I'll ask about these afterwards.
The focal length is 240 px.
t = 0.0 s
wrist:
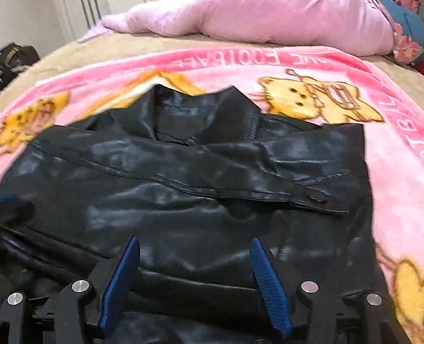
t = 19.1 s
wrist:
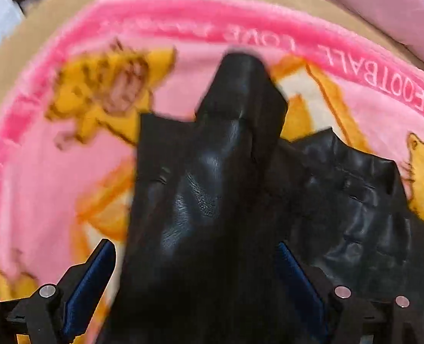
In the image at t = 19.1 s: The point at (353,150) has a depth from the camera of 271 mm.
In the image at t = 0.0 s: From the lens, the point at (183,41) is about 744 mm away.
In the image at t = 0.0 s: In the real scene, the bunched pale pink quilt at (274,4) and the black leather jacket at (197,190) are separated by 625 mm, point to point.
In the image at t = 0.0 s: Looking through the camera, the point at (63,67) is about 751 mm away.
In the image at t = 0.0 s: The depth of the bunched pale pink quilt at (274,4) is 524 mm.
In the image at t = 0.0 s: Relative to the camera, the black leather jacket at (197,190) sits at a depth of 192 mm.
